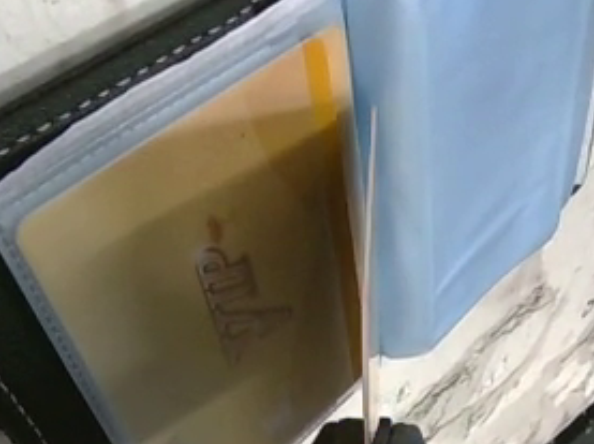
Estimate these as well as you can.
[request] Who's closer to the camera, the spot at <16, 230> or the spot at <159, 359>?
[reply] the spot at <16, 230>
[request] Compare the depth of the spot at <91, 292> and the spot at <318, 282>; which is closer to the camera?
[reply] Pretty sure it's the spot at <91, 292>.
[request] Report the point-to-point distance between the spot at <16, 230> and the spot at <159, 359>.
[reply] It comes to 1.4 inches.
